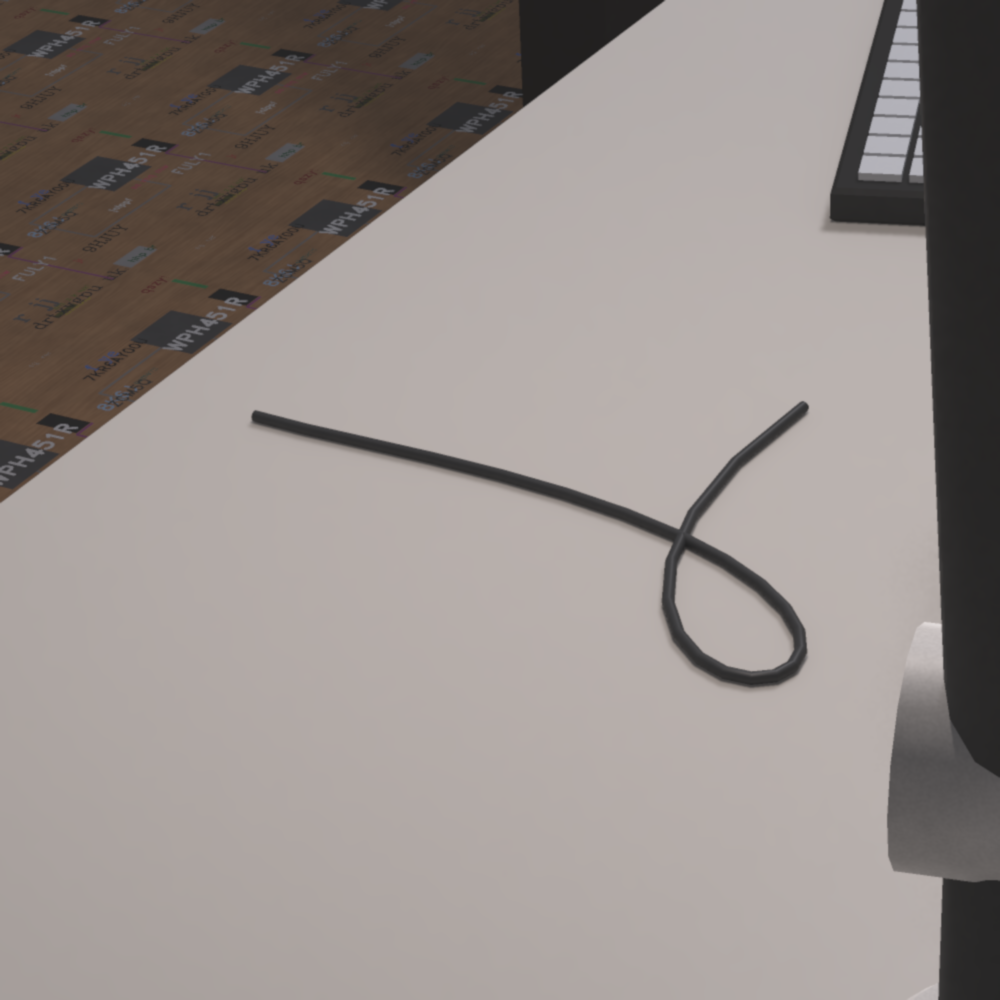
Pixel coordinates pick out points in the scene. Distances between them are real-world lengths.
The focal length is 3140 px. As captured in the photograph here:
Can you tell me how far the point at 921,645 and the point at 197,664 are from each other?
0.32 metres

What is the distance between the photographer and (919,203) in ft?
3.82

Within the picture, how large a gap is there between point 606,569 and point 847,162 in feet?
0.95

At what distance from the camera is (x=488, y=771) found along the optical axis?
87.1 cm

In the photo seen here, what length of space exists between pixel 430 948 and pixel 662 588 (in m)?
0.19

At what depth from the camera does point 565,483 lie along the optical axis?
1012 millimetres

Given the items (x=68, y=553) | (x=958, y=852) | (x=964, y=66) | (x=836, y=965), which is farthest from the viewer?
(x=68, y=553)

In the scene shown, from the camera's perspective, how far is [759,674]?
0.90m

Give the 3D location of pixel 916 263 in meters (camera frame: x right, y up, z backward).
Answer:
(0.151, 0.086, -1.143)

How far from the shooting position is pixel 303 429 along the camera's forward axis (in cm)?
104.5

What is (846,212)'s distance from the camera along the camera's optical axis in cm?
117.3

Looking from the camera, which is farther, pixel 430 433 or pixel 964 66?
pixel 430 433

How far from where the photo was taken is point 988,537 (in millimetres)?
587

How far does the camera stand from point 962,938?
0.68 meters

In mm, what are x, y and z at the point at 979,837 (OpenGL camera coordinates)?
(99, -70, -648)

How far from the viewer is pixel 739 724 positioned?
0.89 metres

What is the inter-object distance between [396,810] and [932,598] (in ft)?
0.61

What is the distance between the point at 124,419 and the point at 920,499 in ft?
0.89

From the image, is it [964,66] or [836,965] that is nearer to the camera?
[964,66]

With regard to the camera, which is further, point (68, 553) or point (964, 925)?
point (68, 553)

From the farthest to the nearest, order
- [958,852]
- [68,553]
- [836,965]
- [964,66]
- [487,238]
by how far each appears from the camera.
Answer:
[487,238]
[68,553]
[836,965]
[958,852]
[964,66]

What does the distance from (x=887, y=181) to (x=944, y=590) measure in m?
0.58

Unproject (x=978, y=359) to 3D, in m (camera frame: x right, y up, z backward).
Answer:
(0.084, 0.025, -0.553)
